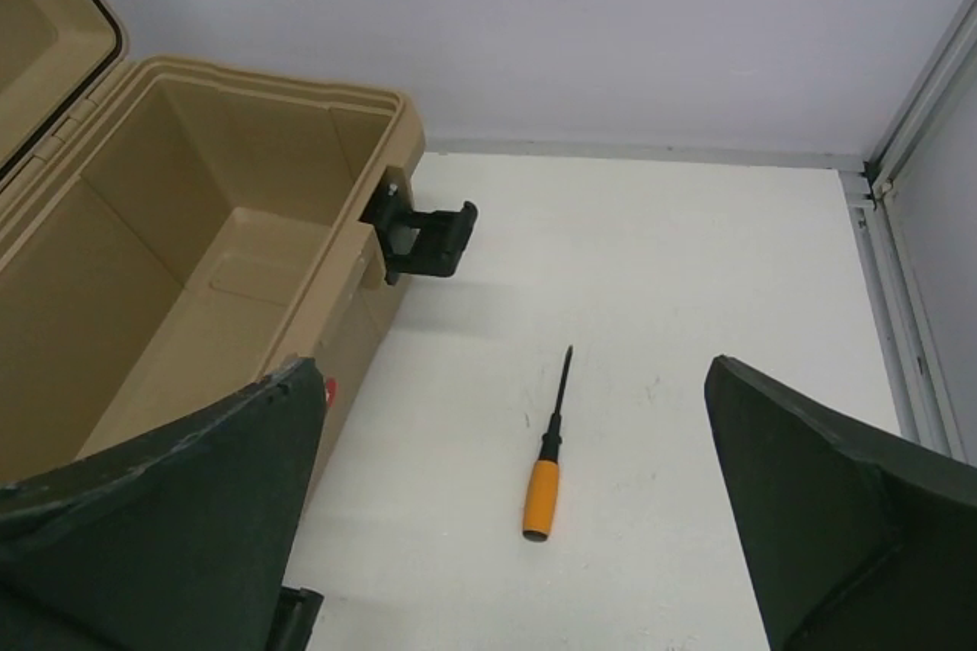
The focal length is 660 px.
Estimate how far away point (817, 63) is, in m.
0.58
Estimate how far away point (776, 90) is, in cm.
60.9
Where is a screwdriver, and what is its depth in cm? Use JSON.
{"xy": [541, 494], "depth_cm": 47.0}
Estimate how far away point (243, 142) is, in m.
0.55
